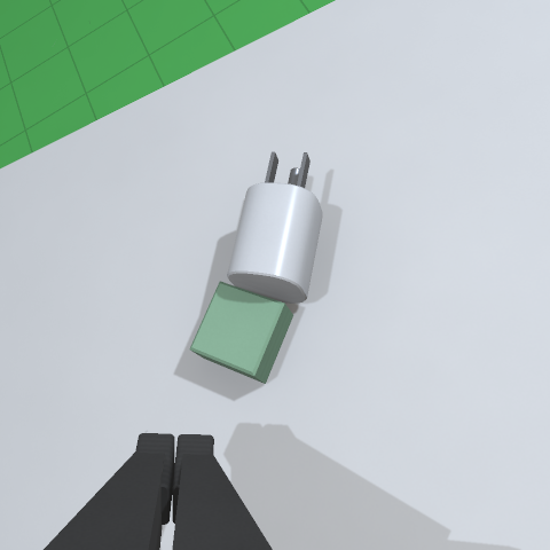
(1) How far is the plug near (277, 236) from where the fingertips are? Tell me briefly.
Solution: 7.9 cm away.
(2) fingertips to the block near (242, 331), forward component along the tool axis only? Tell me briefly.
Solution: About 4.7 cm.
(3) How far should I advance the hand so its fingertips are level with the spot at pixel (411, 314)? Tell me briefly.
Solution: Looks like 5.0 cm.
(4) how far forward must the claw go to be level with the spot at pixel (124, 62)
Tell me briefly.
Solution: Approx. 18.8 cm.
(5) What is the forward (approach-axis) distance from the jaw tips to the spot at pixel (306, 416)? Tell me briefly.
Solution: Roughly 3.5 cm ahead of the tips.
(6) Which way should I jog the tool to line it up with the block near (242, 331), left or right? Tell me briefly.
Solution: I'm going with right.
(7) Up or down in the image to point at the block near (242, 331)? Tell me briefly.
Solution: Looks like up.
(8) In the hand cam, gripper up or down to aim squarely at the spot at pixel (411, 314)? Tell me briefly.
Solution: Shift up.
